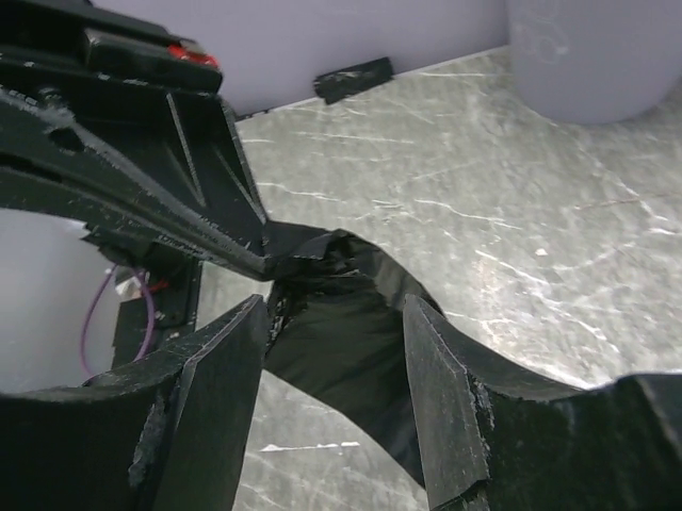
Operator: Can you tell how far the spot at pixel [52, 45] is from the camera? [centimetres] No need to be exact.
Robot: 14
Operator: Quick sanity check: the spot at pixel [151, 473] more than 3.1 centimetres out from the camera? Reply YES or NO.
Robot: YES
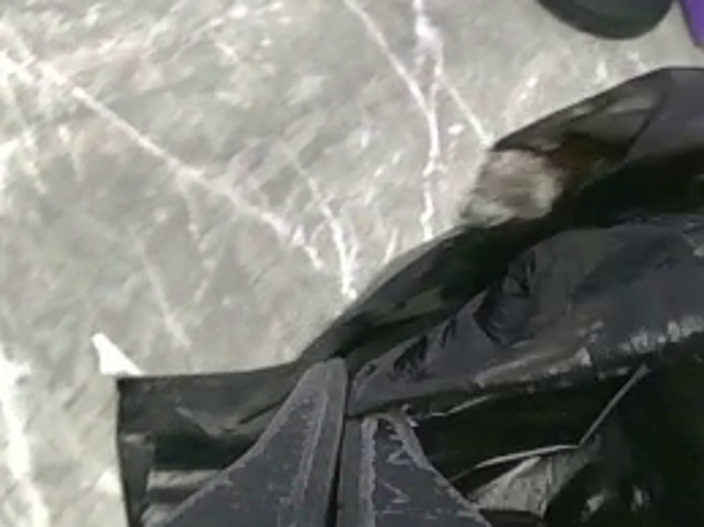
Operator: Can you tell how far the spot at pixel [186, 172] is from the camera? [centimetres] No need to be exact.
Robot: 46
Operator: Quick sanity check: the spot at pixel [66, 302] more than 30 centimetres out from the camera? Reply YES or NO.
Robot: YES
